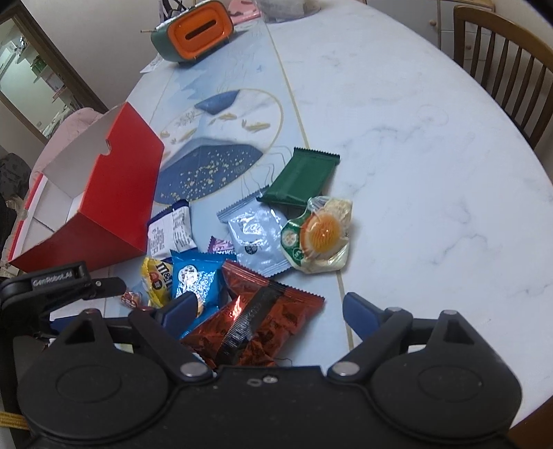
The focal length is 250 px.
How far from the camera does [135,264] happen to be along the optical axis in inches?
11.24

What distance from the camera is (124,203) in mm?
268

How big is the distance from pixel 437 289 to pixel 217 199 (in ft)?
0.793

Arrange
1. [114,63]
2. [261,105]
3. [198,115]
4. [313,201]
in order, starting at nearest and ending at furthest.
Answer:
1. [313,201]
2. [261,105]
3. [198,115]
4. [114,63]

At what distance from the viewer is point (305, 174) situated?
0.243 m

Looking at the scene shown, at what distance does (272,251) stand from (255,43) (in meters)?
0.555

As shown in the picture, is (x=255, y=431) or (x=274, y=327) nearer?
(x=255, y=431)

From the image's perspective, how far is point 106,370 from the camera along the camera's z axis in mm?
48

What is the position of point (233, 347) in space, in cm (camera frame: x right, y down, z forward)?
(-2.4, 7.1, 15.0)

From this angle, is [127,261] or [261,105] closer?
[127,261]

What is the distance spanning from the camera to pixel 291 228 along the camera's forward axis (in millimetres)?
201

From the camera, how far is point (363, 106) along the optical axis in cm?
28.5

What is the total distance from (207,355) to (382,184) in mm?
211

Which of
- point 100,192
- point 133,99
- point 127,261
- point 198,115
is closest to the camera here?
point 100,192

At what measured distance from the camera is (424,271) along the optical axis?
0.182m

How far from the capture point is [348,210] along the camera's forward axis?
200 mm

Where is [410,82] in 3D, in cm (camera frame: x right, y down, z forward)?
(20.0, -21.9, 28.3)

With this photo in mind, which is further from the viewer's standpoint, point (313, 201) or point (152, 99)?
point (152, 99)

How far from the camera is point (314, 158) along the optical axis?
0.841 feet

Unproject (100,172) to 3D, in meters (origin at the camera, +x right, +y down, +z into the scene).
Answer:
(-0.190, -0.069, 0.235)

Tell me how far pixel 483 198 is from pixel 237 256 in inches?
9.70

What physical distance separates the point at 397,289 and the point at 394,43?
1.504ft

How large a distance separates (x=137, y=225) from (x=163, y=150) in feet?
0.521
